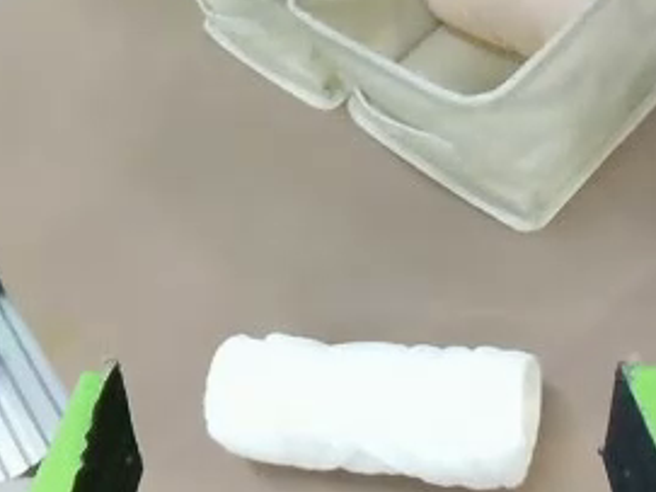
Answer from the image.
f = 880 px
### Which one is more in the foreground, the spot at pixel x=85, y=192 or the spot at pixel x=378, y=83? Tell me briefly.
The spot at pixel x=378, y=83, I think.

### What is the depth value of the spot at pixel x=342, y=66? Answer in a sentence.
It's roughly 24.6 inches from the lens.

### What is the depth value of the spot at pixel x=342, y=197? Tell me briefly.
Approximately 27.5 inches.

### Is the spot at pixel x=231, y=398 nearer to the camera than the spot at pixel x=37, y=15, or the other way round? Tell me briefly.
Going with the spot at pixel x=231, y=398.

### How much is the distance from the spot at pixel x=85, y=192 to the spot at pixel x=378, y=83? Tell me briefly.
Roughly 14.1 inches.

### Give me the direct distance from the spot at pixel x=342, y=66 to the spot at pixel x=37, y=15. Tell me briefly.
22.4 inches or so.

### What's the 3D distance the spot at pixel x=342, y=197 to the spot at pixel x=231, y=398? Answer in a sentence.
My estimate is 8.4 inches.

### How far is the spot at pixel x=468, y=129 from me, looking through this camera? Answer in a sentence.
It's about 21.1 inches away.

